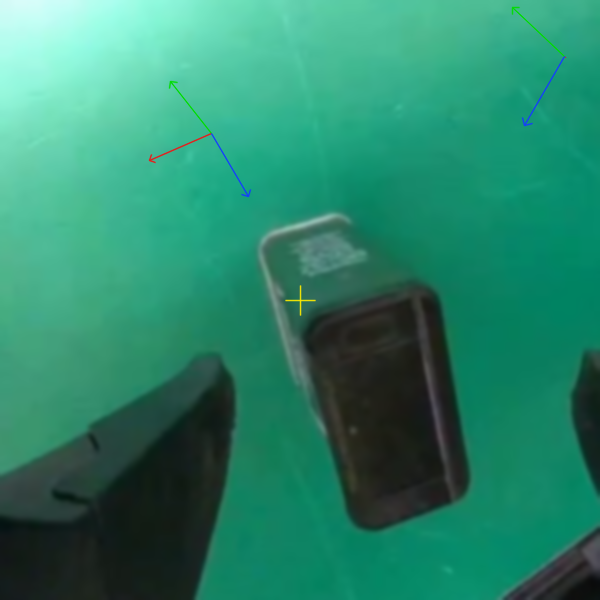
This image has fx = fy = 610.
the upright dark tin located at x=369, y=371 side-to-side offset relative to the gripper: Left 0.005 meters.
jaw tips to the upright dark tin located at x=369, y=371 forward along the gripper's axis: 0.020 meters.
